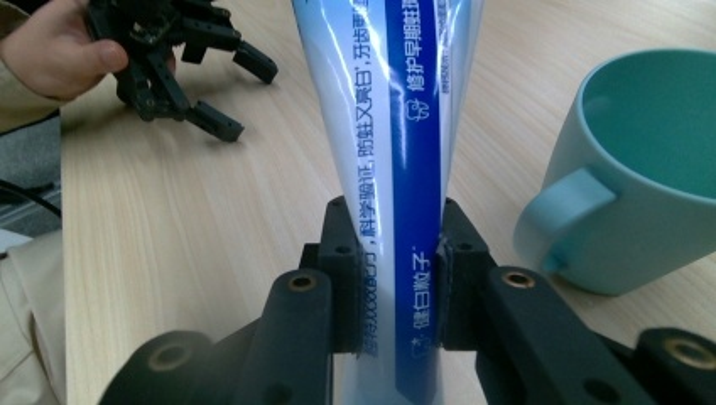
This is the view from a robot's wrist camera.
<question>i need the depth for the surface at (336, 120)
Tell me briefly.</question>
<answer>Seen from the camera, the surface at (336, 120) lies at a depth of 8.1 cm.</answer>
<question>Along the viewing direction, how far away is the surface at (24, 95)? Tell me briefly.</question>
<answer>The surface at (24, 95) sits 28.7 cm from the camera.</answer>
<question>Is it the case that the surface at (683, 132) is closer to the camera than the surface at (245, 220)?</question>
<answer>Yes</answer>
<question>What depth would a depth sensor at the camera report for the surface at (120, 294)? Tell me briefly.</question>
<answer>Seen from the camera, the surface at (120, 294) lies at a depth of 23.9 cm.</answer>
